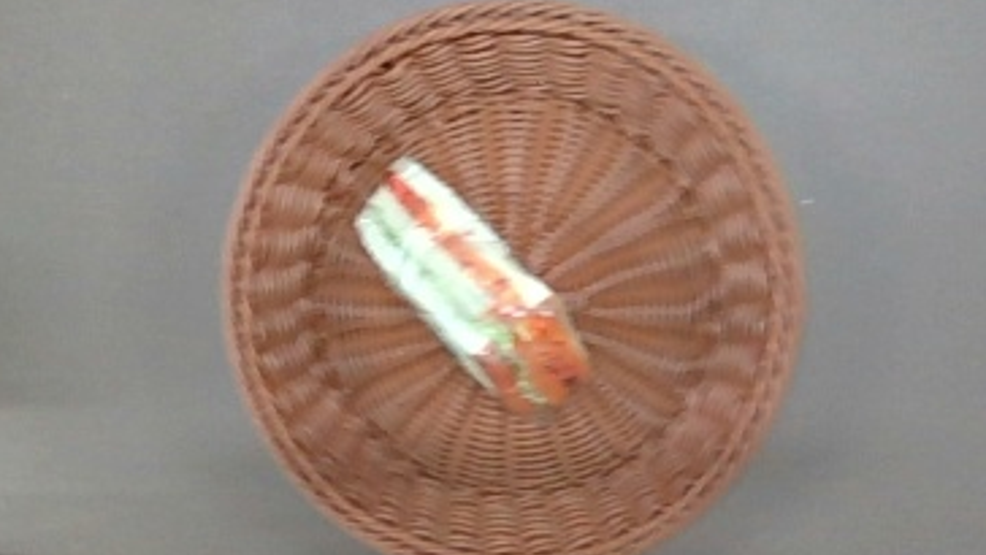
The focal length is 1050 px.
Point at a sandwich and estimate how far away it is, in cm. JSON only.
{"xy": [472, 282], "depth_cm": 48.8}
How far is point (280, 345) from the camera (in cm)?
56.3
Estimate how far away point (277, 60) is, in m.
0.569
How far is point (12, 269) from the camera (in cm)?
59.7
